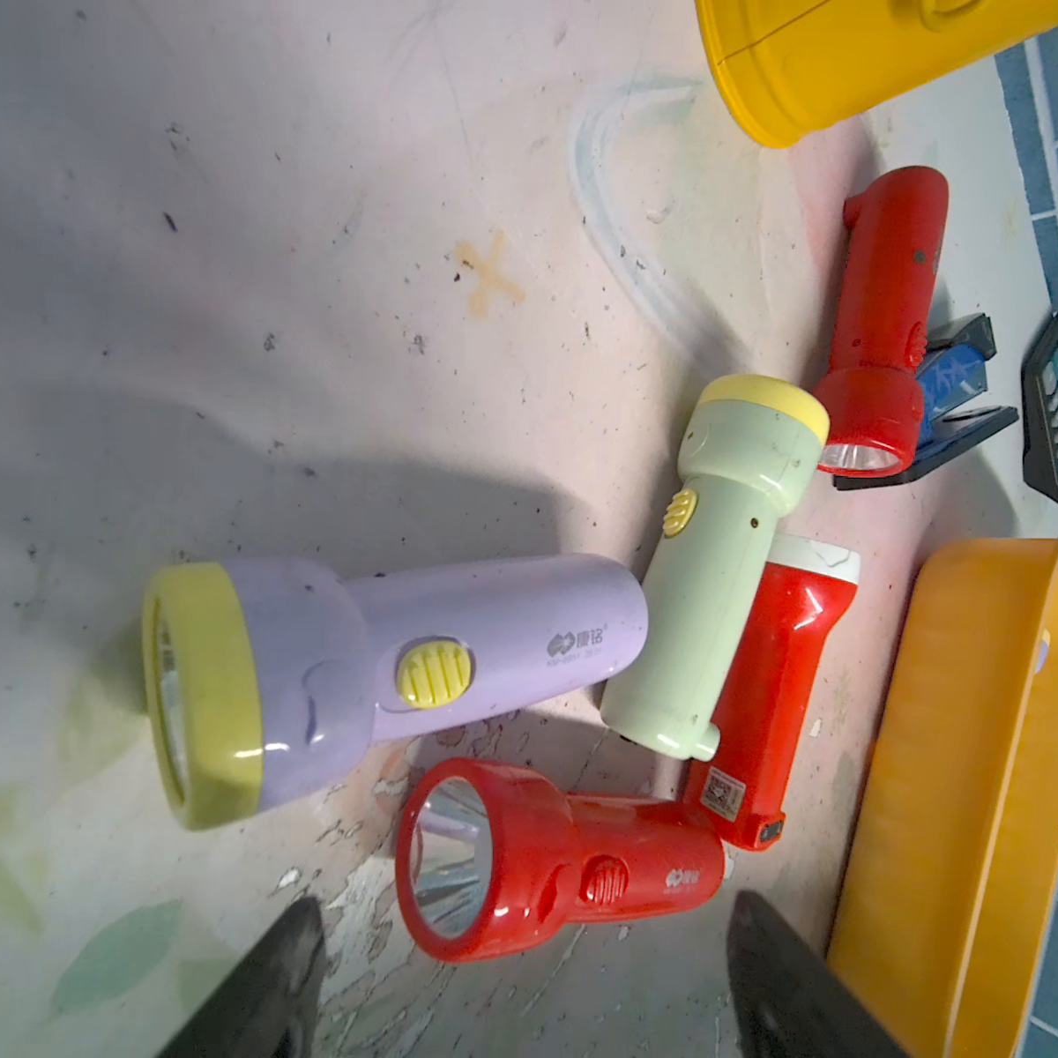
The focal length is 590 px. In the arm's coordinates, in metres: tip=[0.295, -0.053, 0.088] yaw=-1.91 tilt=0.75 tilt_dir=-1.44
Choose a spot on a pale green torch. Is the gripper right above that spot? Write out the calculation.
Pale green torch: pixel (716, 587)
Spot straight below the gripper: (336, 737)
Gap right in the image: about 0.114 m
Gap up in the image: about 0.028 m
Image right, in the arm's axes = (cos(yaw), sin(yaw)) = (cos(-1.91), sin(-1.91)) = (-0.333, -0.943)
Image up, in the arm's axes = (-sin(yaw), cos(yaw)) = (0.943, -0.333)
Move = gap right * image right + gap up * image up = 0.114 * (-0.333, -0.943) + 0.028 * (0.943, -0.333) = (-0.012, -0.117) m
New position = tip + move = (0.295, -0.053) + (-0.012, -0.117) = (0.283, -0.170) m
Distance to move = sqrt((-0.012)^2 + (-0.117)^2) = 0.118 m
Lined up (within 0.02 m)? 0.118 >= 0.02, so no
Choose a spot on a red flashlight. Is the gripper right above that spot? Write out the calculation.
Red flashlight: pixel (550, 860)
Spot straight below the gripper: (336, 737)
Gap right in the image: about 0.036 m
Gap up in the image: about -0.026 m
Image right, in the arm's axes = (cos(yaw), sin(yaw)) = (cos(-1.91), sin(-1.91)) = (-0.333, -0.943)
Image up, in the arm's axes = (-sin(yaw), cos(yaw)) = (0.943, -0.333)
Move = gap right * image right + gap up * image up = 0.036 * (-0.333, -0.943) + (-0.026) * (0.943, -0.333) = (-0.037, -0.025) m
New position = tip + move = (0.295, -0.053) + (-0.037, -0.025) = (0.258, -0.078) m
Distance to move = sqrt((-0.037)^2 + (-0.025)^2) = 0.045 m
Lined up (within 0.02 m)? 0.045 >= 0.02, so no
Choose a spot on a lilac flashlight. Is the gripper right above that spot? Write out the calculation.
Lilac flashlight: pixel (413, 668)
Spot straight below the gripper: (336, 737)
Gap right in the image: about 0.000 m
Gap up in the image: about 0.027 m
Image right, in the arm's axes = (cos(yaw), sin(yaw)) = (cos(-1.91), sin(-1.91)) = (-0.333, -0.943)
Image up, in the arm's axes = (-sin(yaw), cos(yaw)) = (0.943, -0.333)
Move = gap right * image right + gap up * image up = 0.000 * (-0.333, -0.943) + 0.027 * (0.943, -0.333) = (0.025, -0.009) m
New position = tip + move = (0.295, -0.053) + (0.025, -0.009) = (0.320, -0.062) m
Distance to move = sqrt(0.025^2 + (-0.009)^2) = 0.027 m
Lined up (within 0.02 m)? 0.027 >= 0.02, so no
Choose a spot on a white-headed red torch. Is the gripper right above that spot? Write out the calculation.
White-headed red torch: pixel (770, 696)
Spot straight below the gripper: (336, 737)
Gap right in the image: about 0.157 m
Gap up in the image: about -0.018 m (as if seen from straight overhead; perspective puts the point's pixel above the landing spot)
Image right, in the arm's axes = (cos(yaw), sin(yaw)) = (cos(-1.91), sin(-1.91)) = (-0.333, -0.943)
Image up, in the arm's axes = (-sin(yaw), cos(yaw)) = (0.943, -0.333)
Move = gap right * image right + gap up * image up = 0.157 * (-0.333, -0.943) + (-0.018) * (0.943, -0.333) = (-0.069, -0.142) m
New position = tip + move = (0.295, -0.053) + (-0.069, -0.142) = (0.226, -0.195) m
Distance to move = sqrt((-0.069)^2 + (-0.142)^2) = 0.158 m
Lined up (within 0.02 m)? 0.158 >= 0.02, so no
